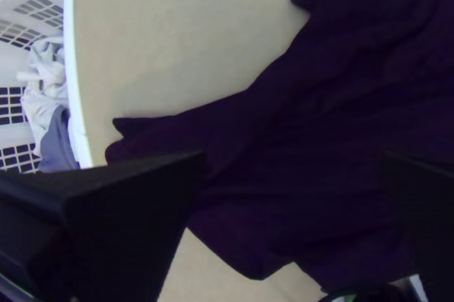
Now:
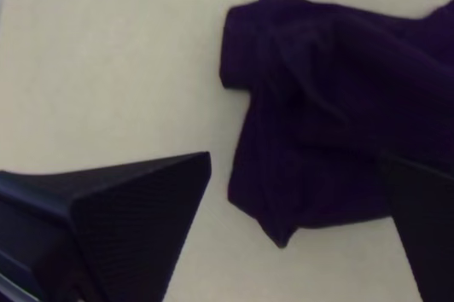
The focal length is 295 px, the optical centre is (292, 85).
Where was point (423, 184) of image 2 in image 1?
on the gripper
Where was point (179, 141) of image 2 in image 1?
out of view
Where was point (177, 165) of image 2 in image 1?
on the gripper
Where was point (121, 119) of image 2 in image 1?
out of view
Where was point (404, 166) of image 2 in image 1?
on the gripper
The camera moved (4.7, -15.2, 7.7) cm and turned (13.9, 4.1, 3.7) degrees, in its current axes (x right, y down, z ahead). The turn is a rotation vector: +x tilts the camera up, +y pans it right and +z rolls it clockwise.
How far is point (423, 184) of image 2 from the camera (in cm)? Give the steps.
Same point in image 1: it moves with the camera, so can't triangulate
Depth by eye ≈ 7.5 cm
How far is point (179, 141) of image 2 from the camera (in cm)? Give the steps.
Same point in image 1: out of view, so can't triangulate
Depth by eye ≈ 19.8 cm
